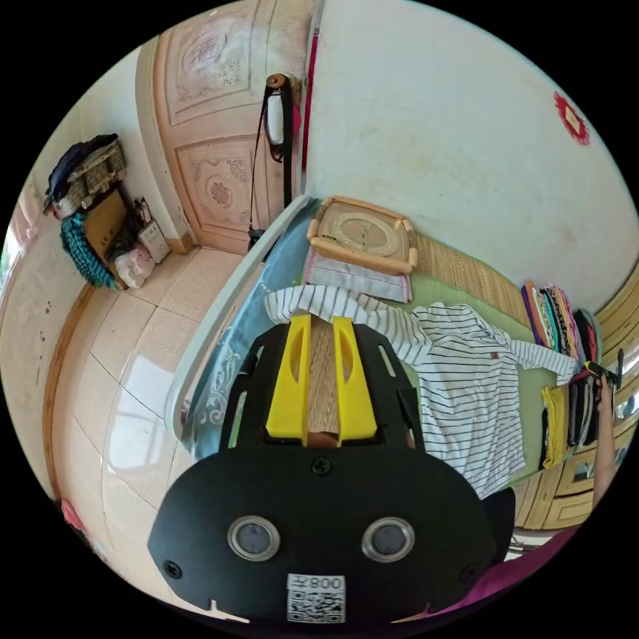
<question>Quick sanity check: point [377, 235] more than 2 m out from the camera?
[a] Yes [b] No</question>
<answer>b</answer>
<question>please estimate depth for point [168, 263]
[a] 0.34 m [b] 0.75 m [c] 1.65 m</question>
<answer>c</answer>
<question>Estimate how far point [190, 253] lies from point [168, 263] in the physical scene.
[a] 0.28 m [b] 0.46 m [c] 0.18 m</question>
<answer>a</answer>
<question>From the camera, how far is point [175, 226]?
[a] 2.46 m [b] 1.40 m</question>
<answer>b</answer>
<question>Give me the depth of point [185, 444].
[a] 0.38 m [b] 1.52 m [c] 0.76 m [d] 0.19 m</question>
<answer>a</answer>
